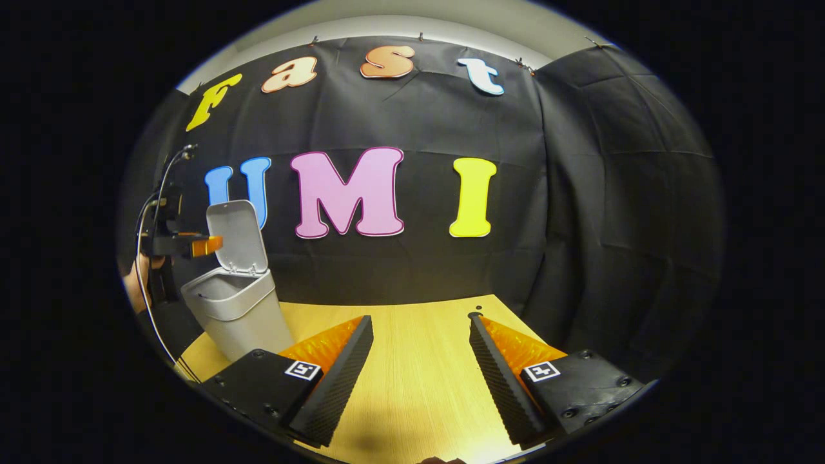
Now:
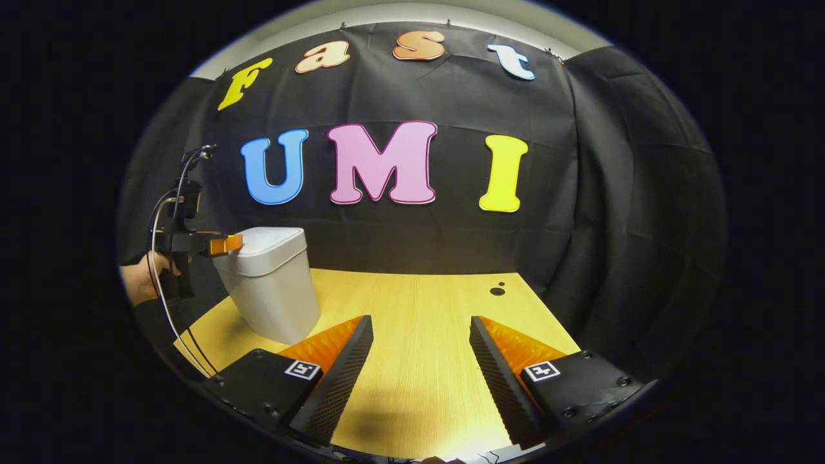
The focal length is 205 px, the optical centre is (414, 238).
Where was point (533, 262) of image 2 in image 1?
[508, 283]
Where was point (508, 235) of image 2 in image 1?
[480, 259]
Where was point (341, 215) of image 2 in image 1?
[308, 250]
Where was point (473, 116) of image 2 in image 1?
[440, 138]
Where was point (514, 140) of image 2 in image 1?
[482, 161]
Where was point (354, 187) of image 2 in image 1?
[320, 220]
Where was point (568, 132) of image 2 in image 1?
[537, 148]
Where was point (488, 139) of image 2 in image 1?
[456, 163]
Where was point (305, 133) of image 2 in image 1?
[268, 161]
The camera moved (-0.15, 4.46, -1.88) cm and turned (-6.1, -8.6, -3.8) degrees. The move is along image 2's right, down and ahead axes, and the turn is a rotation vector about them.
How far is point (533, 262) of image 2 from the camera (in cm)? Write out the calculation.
In image 1: (508, 283)
Lens distortion: too large to triangulate
Estimated depth ≈ 75.7 cm
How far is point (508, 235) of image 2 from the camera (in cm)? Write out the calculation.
In image 1: (480, 259)
Lens distortion: small
With the camera's turn undone = (480, 259) rotated by (6.1, 8.6, 3.8) degrees = (514, 243)
Parallax in y = 243 − 235 = 8 px, too small to triangulate
Estimated depth ≈ 70.6 cm
